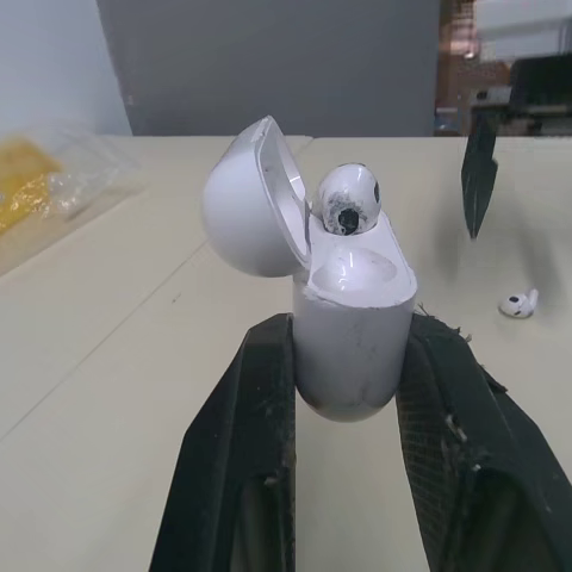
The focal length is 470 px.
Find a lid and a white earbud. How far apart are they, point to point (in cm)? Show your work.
Lid: at (255, 211), depth: about 6.9 cm
White earbud: at (521, 306), depth: about 27.9 cm
Gap across the image: about 13.7 cm
Depth gap = 27.9 - 6.9 = 21.0 cm
Straight-line distance = sqrt(gap across the image^2 + depth gap^2) = sqrt(13.7^2 + 21.0^2) = 25.1 cm
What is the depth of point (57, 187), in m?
0.498
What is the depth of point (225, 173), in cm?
7.0
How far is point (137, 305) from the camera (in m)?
0.336
